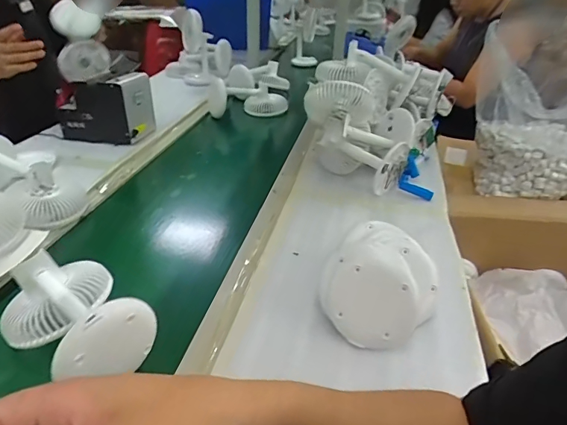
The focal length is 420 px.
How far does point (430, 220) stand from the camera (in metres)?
0.731

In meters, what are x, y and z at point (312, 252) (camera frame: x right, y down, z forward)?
(0.045, 0.063, 0.668)

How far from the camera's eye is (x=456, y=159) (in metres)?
1.201

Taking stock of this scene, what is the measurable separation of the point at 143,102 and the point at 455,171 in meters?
0.785

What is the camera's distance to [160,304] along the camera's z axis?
67.26 inches

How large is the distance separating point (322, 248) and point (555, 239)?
48.6 cm

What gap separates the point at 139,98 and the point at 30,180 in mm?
385

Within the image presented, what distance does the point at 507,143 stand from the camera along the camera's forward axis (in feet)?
3.049

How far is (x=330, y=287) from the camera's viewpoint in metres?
0.538

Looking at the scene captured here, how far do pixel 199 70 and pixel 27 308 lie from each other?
4.293 ft

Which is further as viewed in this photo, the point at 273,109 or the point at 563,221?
the point at 273,109

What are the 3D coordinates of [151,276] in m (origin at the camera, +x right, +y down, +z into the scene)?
(-0.507, 0.245, 1.627)

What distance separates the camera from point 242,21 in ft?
6.819

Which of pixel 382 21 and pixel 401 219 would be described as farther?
pixel 382 21

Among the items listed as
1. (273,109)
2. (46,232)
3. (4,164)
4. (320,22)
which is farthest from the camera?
(320,22)

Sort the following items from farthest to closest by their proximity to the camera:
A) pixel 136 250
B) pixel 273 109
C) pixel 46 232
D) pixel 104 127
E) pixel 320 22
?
pixel 320 22 → pixel 136 250 → pixel 273 109 → pixel 104 127 → pixel 46 232

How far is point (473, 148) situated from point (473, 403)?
2.678 feet

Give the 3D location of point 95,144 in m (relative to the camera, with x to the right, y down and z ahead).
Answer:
(-0.442, -0.160, 0.991)

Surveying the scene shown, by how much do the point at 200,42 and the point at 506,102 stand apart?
1.082 m

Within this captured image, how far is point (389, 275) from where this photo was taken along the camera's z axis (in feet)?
1.625

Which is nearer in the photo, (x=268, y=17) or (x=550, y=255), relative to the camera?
(x=550, y=255)

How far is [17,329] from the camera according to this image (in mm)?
484

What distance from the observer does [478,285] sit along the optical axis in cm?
79.8
